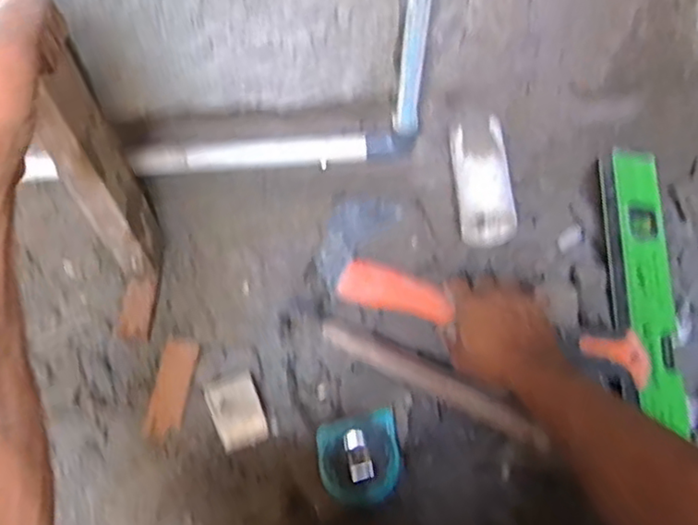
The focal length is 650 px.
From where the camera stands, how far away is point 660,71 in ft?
2.163

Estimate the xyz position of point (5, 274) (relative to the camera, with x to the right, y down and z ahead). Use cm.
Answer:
(-17.9, 0.6, 34.0)

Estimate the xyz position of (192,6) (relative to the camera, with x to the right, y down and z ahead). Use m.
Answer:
(-0.136, -0.221, 0.566)

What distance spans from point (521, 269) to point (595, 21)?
10.60 inches

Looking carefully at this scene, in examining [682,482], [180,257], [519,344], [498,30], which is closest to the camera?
[682,482]

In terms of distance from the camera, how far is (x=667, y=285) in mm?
710

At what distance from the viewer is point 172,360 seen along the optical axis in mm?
742

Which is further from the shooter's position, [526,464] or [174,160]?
[174,160]

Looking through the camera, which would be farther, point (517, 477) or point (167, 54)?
point (517, 477)

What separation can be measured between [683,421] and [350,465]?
34.1cm

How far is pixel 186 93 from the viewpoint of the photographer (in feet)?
2.125

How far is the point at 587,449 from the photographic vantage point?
472 millimetres

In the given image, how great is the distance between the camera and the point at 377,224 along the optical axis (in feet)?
2.516

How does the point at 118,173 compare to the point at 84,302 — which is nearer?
the point at 118,173

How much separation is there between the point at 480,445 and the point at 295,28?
0.456m

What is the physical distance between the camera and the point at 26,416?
1.105 feet

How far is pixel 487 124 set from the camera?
733mm

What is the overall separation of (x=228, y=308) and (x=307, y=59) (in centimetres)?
32.0

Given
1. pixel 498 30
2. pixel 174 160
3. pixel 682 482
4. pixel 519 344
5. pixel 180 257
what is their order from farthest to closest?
1. pixel 180 257
2. pixel 174 160
3. pixel 498 30
4. pixel 519 344
5. pixel 682 482

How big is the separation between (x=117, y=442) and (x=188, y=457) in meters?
0.079

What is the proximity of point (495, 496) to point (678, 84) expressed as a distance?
1.523 feet

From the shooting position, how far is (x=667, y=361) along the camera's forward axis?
2.201ft

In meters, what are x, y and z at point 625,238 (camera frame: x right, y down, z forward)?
(0.297, -0.026, 0.701)
